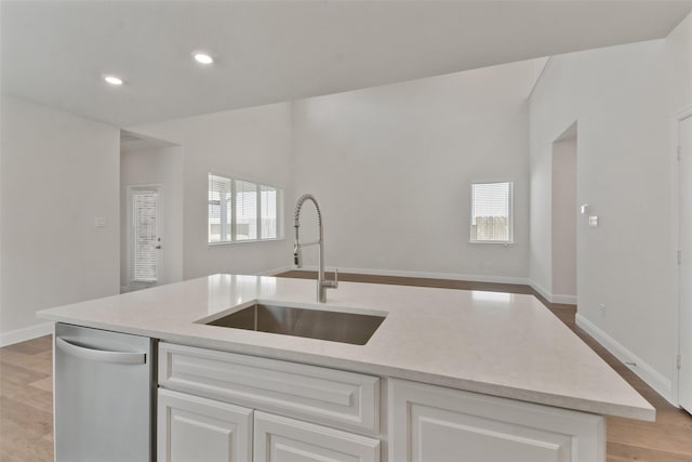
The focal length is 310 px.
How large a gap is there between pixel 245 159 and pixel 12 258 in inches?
155

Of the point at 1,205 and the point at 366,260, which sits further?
the point at 366,260

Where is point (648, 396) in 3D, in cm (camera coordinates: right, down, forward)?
(211, 116, 218)

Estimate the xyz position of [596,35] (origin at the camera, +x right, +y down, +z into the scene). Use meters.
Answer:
(1.67, -1.31, 2.08)

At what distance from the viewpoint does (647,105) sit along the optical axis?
2.38 meters

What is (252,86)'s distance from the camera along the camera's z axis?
2953mm

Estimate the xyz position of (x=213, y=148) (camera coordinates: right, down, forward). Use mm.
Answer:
(-2399, -1488, 5641)

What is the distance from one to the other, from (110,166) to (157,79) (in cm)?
204

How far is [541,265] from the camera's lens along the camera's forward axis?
210 inches

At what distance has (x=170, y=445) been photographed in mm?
1055

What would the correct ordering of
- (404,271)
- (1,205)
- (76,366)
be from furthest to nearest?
1. (404,271)
2. (1,205)
3. (76,366)

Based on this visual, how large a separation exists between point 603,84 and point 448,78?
4299 millimetres

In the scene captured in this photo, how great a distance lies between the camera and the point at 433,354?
0.86 meters

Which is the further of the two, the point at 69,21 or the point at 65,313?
the point at 69,21

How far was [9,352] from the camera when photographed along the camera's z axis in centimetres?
297

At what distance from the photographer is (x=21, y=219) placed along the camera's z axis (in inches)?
128

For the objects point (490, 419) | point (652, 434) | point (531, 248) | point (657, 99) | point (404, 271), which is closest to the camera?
point (490, 419)

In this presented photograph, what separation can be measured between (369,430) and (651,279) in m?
2.69

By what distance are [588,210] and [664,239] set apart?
1.27 m

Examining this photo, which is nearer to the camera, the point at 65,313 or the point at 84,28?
the point at 65,313

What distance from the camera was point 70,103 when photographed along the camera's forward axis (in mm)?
3381

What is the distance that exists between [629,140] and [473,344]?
2.82m

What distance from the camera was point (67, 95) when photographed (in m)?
3.18
